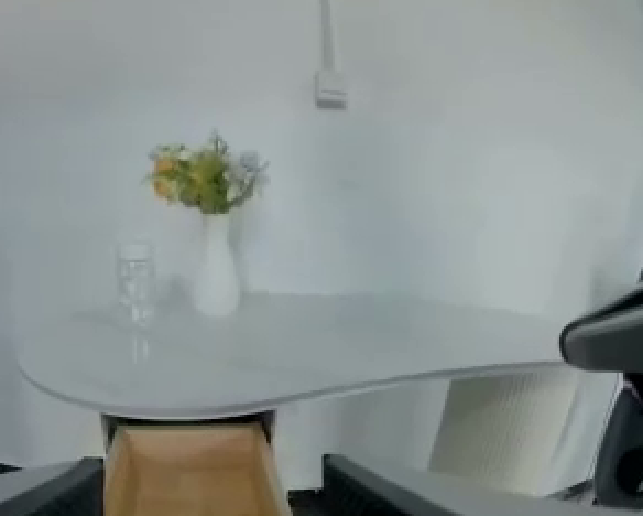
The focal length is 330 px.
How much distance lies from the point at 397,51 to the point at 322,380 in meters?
1.062

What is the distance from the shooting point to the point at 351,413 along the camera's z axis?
3.375 ft

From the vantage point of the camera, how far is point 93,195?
2.597ft

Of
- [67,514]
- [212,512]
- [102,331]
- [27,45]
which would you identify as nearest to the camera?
[67,514]

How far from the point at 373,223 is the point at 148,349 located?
0.765 m

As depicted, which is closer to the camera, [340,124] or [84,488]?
[84,488]

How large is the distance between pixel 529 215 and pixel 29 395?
1.841m

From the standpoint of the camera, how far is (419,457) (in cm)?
111.2

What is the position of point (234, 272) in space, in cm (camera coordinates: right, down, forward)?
(-17.2, 2.7, 64.9)

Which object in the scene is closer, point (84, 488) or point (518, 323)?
point (84, 488)

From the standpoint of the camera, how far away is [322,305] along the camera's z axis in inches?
32.56

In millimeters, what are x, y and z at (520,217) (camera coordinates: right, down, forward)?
(720, -154, 1188)

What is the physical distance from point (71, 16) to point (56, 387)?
1.131 m

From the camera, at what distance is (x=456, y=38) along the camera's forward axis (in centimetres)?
109.5

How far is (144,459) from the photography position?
41.4cm

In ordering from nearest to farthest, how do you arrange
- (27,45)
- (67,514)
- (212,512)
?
1. (67,514)
2. (212,512)
3. (27,45)

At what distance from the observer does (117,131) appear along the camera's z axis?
0.805 meters

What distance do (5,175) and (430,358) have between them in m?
1.184

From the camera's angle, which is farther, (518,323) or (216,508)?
(518,323)

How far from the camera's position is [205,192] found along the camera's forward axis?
1.903 ft

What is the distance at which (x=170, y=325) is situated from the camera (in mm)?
538

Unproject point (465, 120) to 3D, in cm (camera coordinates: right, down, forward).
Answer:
(49.2, -45.8, 110.6)

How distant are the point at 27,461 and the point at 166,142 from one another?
120.3cm
